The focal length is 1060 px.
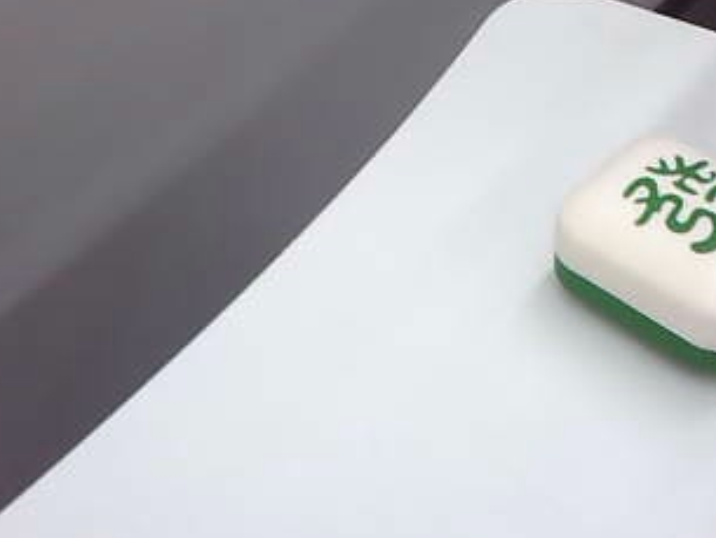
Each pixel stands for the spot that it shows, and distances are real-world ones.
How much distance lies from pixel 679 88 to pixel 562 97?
0.068m

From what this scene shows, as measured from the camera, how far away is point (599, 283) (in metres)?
0.484

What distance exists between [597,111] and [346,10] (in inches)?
19.69

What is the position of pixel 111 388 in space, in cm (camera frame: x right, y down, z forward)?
(-23.5, 11.3, 103.1)

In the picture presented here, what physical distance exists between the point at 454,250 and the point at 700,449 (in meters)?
0.156

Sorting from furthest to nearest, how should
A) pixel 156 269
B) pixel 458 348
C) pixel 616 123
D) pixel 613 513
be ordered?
pixel 156 269
pixel 616 123
pixel 458 348
pixel 613 513

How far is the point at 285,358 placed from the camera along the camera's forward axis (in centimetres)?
51.4

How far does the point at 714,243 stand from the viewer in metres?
0.450

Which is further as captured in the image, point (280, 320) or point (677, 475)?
point (280, 320)

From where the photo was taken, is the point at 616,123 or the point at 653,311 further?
the point at 616,123

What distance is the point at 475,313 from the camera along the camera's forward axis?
52.1cm

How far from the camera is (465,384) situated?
0.495 m

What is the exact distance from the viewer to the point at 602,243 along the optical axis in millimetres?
470

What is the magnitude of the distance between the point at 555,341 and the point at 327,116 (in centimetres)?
64.6

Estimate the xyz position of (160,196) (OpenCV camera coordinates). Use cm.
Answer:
(-17.9, -6.6, 96.3)

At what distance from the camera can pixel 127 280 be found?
0.982m

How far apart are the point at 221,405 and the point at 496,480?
13.1cm

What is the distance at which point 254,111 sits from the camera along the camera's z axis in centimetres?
101.6

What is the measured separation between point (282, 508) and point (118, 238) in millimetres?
532

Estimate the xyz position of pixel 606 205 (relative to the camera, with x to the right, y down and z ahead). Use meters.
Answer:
(0.111, -0.028, 0.474)

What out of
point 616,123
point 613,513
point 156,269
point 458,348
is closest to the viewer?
point 613,513

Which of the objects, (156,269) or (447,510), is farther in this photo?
(156,269)

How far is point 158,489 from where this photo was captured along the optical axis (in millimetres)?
474
